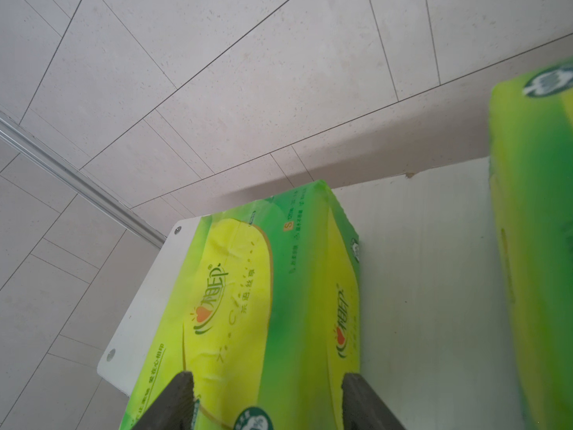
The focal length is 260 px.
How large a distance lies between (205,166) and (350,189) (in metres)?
0.303

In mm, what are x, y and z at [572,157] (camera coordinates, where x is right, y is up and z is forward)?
(82, 15, 84)

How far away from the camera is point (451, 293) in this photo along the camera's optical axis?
0.466 feet

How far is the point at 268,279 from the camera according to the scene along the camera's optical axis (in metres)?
0.128

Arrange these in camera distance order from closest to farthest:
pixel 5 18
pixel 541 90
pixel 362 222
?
pixel 541 90 < pixel 362 222 < pixel 5 18

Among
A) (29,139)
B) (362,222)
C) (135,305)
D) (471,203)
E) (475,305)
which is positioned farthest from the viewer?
(29,139)

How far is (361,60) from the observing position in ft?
0.906

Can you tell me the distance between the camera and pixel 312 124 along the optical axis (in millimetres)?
339

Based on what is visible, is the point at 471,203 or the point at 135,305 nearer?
the point at 471,203

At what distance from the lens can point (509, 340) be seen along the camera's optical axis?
0.119 m

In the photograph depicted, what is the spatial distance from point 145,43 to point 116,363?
13.39 inches

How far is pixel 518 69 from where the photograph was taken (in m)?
0.256

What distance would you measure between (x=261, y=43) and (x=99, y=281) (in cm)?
63.3

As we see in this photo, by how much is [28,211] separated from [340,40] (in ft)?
2.214

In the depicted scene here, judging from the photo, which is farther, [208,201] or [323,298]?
[208,201]

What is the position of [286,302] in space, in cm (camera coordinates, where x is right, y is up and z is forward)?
(0.0, -3.6, 11.5)

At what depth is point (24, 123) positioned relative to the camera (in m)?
0.492

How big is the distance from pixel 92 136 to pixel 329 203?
1.693 ft

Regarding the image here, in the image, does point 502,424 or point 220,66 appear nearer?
point 502,424

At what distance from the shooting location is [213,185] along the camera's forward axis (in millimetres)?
488

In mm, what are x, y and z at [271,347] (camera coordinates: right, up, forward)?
(-6, -51, 105)

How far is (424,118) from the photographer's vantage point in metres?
0.306

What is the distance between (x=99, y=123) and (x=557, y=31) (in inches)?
22.47
